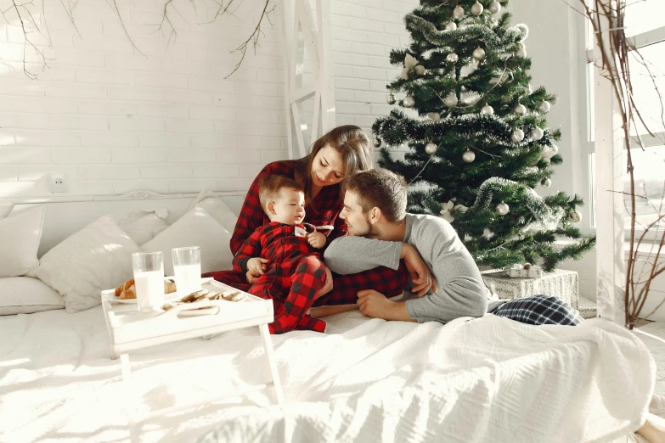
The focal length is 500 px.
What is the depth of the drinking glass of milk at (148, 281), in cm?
122.2
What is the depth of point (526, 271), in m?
2.789
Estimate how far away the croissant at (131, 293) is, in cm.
135.9
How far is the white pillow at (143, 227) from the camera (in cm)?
275.0
